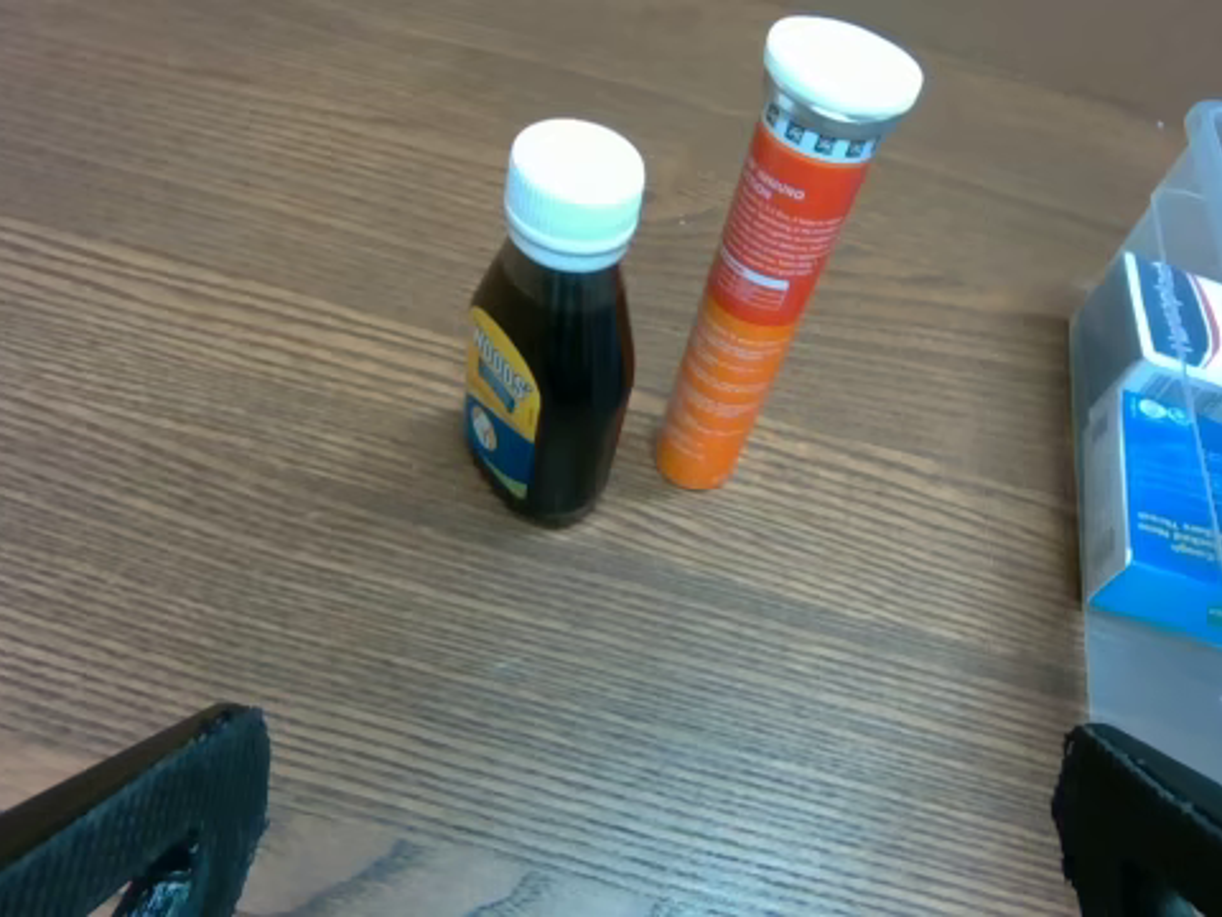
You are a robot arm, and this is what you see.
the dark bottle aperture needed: 4.0 cm
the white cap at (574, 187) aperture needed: 2.8 cm
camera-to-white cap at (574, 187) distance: 17.3 cm
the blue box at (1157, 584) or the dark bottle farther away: The blue box
